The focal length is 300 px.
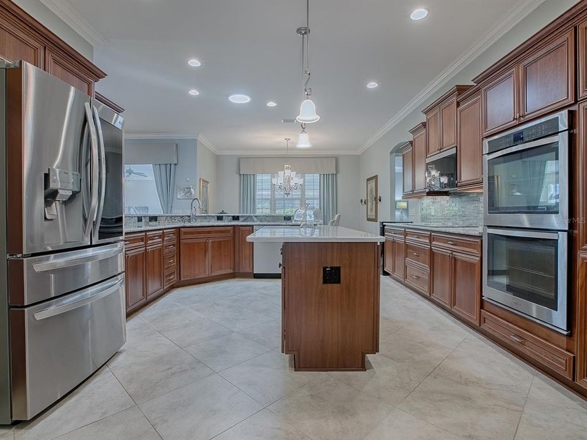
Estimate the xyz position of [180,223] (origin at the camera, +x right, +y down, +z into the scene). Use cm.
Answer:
(-166, 6, 443)

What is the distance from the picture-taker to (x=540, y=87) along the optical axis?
6.61ft

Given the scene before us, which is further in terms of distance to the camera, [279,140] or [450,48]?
[279,140]

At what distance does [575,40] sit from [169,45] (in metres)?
3.38

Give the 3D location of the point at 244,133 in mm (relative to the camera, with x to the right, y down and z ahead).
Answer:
(-1104, -1940, 6785)

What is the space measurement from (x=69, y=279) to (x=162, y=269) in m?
2.17

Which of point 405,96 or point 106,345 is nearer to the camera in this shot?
point 106,345

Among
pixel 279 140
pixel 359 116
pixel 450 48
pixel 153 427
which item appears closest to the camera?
pixel 153 427

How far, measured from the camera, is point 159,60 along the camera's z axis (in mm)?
3516

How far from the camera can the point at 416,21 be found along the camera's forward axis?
2.76 metres

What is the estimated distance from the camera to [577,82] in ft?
5.74

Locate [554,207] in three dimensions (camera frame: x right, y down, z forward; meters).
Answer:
(1.61, -0.08, 1.86)

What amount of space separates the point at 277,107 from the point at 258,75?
47.8 inches

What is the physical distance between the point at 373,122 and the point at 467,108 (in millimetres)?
3004

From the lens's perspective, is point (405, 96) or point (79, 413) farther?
point (405, 96)

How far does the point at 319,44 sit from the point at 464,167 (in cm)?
196

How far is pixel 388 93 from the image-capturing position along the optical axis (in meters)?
4.47

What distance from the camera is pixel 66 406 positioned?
1630mm

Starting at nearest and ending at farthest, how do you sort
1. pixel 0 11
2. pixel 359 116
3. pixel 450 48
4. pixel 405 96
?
pixel 0 11
pixel 450 48
pixel 405 96
pixel 359 116

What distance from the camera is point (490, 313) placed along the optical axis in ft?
7.97

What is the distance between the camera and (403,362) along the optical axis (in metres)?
2.12

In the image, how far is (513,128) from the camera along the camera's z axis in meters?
2.27

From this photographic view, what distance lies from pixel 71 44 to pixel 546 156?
3.91 meters
